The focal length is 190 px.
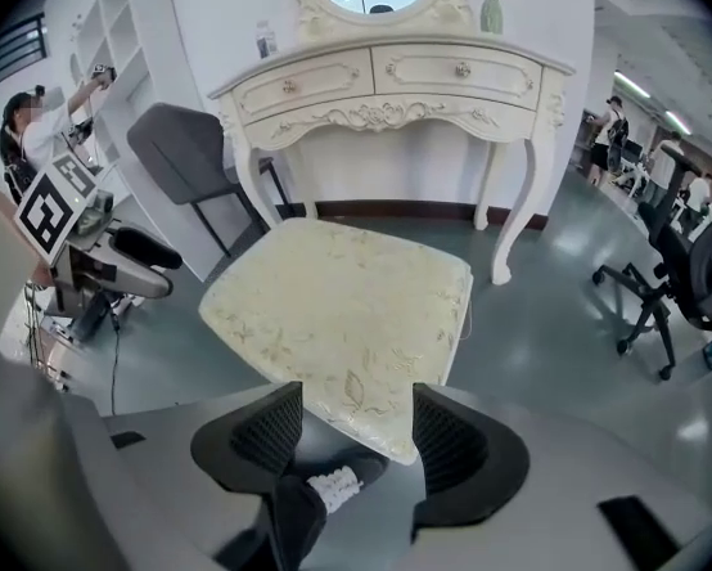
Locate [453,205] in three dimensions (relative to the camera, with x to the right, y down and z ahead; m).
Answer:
(0.511, -0.428, 0.922)

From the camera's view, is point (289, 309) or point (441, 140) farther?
point (441, 140)

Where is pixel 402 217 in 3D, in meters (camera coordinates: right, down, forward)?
(0.261, -0.380, 1.042)

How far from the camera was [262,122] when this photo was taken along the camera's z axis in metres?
0.424

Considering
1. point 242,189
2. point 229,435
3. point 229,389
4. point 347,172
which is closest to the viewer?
point 229,435

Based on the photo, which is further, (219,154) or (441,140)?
(441,140)

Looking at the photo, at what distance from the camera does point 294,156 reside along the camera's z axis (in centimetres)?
82.8

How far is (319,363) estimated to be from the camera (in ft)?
0.578

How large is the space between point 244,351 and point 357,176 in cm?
98.0

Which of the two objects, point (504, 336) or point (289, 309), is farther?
point (504, 336)

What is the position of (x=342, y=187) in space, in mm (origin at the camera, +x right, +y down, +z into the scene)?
(-76, -534, 994)

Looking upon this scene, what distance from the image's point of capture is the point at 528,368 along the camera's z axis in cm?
47.6

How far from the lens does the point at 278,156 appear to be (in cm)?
87.0

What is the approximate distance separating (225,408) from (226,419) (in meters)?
0.010

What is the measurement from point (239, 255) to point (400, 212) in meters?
0.957

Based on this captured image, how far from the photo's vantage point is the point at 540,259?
0.730 metres

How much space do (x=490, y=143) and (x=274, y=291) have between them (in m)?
0.962

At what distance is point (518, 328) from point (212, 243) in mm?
1503

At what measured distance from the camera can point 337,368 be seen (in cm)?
17.1

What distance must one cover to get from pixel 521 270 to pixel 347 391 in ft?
3.084

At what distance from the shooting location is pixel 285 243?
0.305m

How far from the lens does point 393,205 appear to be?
3.304 ft

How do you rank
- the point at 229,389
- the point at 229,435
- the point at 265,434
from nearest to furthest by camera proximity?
the point at 229,435, the point at 265,434, the point at 229,389
